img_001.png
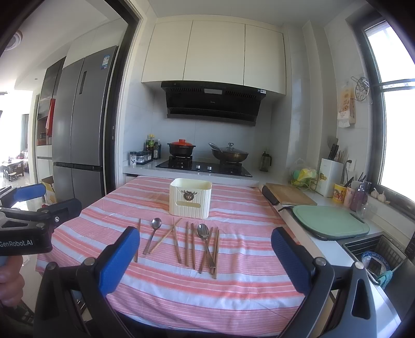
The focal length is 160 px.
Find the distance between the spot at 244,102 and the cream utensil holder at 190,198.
Straight line: 1131 millimetres.
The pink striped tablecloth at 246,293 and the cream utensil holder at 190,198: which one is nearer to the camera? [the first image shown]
Closer: the pink striped tablecloth
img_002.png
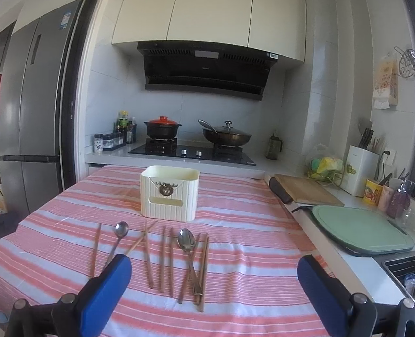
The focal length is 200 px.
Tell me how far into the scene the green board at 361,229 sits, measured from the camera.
The depth is 438 millimetres.
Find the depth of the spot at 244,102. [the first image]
Looks like 1306 millimetres.
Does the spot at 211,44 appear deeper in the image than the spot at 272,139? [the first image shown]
no
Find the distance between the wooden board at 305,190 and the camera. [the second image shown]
Around 720 millimetres.
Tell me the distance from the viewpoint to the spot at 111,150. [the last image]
Around 1146 millimetres.
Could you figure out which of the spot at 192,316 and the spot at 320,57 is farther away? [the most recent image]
The farther one is the spot at 320,57.
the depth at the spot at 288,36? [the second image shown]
Approximately 1028 millimetres.
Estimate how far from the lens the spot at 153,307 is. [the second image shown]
It's 257 millimetres away.
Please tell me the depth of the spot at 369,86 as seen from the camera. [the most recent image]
That's 809 millimetres.
